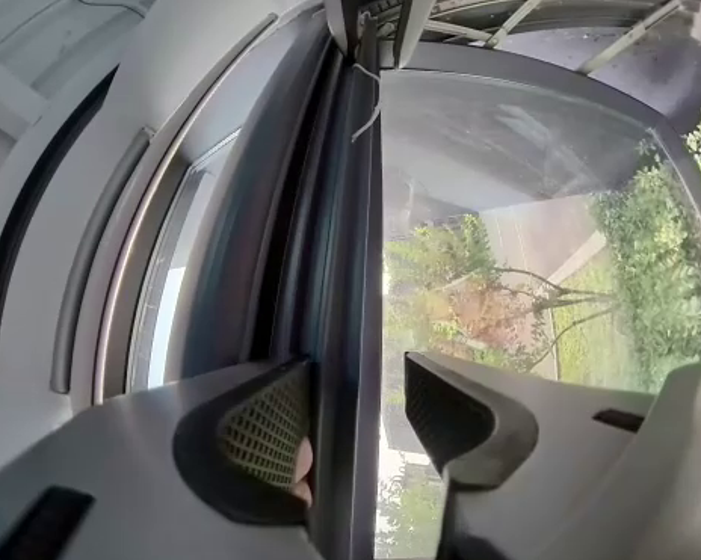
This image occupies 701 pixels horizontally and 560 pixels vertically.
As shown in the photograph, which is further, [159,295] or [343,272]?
[159,295]

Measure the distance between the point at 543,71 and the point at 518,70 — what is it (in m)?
0.053

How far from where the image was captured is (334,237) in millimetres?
114

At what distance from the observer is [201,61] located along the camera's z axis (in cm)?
31.7

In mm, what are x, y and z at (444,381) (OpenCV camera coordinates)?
(30, 34, 71)

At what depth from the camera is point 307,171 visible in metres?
0.122

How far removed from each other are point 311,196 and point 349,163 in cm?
3.0

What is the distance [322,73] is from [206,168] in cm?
65.9

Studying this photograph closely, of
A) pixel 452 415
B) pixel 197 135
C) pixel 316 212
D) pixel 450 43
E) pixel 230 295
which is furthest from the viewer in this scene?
pixel 197 135

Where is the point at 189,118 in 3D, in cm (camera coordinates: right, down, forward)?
(-16.0, -14.8, 16.3)

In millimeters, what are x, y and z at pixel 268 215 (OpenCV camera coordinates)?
(-42, -32, 109)

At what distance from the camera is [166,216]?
0.566m

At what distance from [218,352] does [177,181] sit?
2.498 ft

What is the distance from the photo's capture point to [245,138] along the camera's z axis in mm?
111

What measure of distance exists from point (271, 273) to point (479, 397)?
98mm

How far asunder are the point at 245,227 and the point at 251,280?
0.025 metres

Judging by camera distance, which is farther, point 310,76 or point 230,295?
point 310,76

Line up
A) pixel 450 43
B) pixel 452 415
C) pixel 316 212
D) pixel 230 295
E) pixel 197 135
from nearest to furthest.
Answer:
pixel 452 415 < pixel 230 295 < pixel 316 212 < pixel 450 43 < pixel 197 135

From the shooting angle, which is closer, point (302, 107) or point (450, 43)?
point (302, 107)

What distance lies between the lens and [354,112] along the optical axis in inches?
5.03

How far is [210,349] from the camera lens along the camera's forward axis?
9.2cm

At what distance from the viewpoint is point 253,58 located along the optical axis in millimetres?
300

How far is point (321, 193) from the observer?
0.397ft
